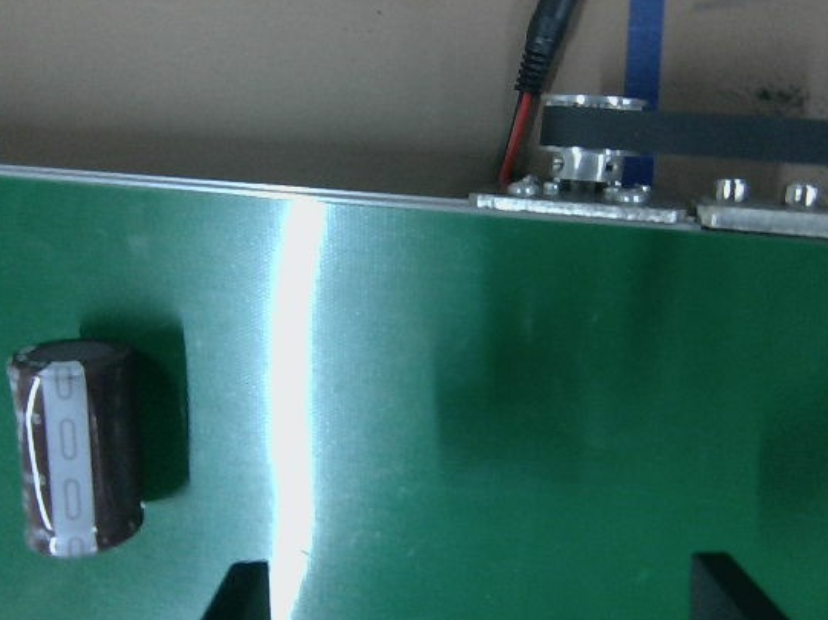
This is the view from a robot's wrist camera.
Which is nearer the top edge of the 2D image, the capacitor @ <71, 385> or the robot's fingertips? The capacitor @ <71, 385> is closer to the top edge than the robot's fingertips.
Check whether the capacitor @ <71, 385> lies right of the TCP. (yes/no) No.
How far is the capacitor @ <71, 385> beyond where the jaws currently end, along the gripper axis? I'd say 1in.
